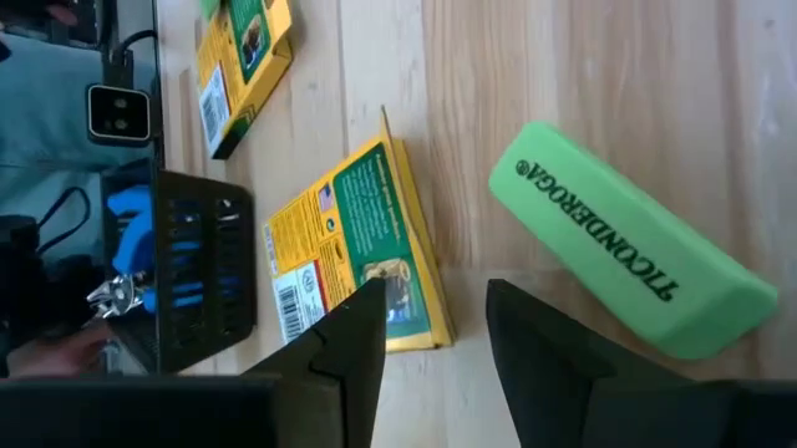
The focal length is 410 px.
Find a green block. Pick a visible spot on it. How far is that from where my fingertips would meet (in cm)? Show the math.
Where the fingertips would meet: pixel (437, 293), depth ≈ 10.9 cm
Green block: pixel (668, 281), depth ≈ 7.4 cm
Ahead = object depth − fingertip depth = 7.4 − 10.9 = -3.5 cm
Right of the fingertips ≈ 3.9 cm
Down from the fingertips ≈ -0.8 cm
Total distance = √(ahead² + right² + down²) = √((-3.5)² + 3.9² + (-0.8)²) = 5.3 cm
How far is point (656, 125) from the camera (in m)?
0.08
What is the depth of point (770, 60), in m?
0.07
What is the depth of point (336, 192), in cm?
15.0
